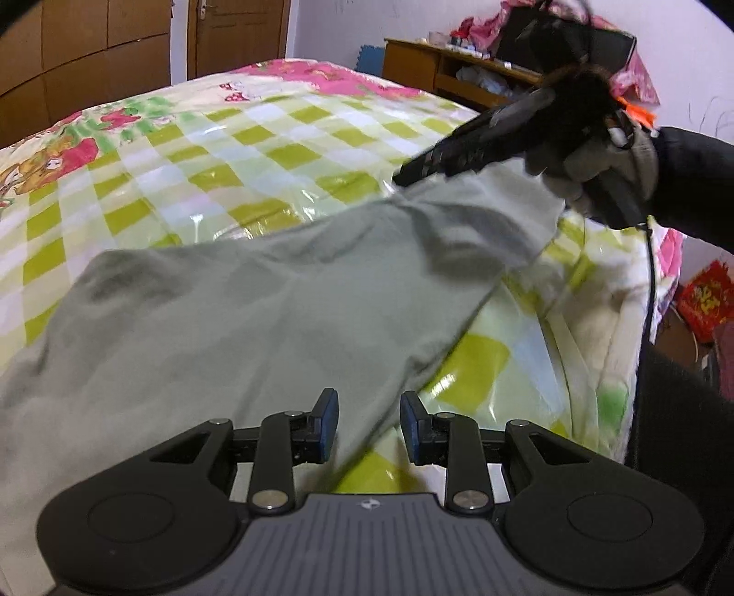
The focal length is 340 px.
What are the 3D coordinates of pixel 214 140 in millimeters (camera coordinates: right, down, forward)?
(-230, -269, 422)

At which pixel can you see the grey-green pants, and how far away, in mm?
(238,312), 199 mm

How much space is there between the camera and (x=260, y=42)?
81.12 inches

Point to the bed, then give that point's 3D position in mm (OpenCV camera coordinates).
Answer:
[192, 151], at (-245, -235, 391)

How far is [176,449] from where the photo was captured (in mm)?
72

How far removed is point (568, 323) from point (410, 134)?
418mm

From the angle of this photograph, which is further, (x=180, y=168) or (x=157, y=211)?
(x=180, y=168)

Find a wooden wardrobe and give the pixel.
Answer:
(91, 55)

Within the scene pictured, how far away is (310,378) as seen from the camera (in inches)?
7.13

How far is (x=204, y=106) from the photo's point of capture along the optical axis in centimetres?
53.9

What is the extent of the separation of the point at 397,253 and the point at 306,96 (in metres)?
0.488

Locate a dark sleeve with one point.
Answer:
(692, 184)

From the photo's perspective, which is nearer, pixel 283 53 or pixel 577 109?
pixel 577 109

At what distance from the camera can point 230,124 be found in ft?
1.504

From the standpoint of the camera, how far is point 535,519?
0.051 m

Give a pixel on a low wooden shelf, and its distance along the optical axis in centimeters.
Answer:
(440, 64), 118.0 centimeters

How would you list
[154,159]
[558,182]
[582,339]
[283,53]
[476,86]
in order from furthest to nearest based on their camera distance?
[283,53] > [476,86] > [154,159] > [582,339] > [558,182]

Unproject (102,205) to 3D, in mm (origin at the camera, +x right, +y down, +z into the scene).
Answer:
(-309, -133, 291)

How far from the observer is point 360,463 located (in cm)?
16.4

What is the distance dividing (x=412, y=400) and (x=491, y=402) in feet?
0.266

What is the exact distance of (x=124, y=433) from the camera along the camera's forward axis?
14.0 cm

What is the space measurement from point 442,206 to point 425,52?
1.413 metres
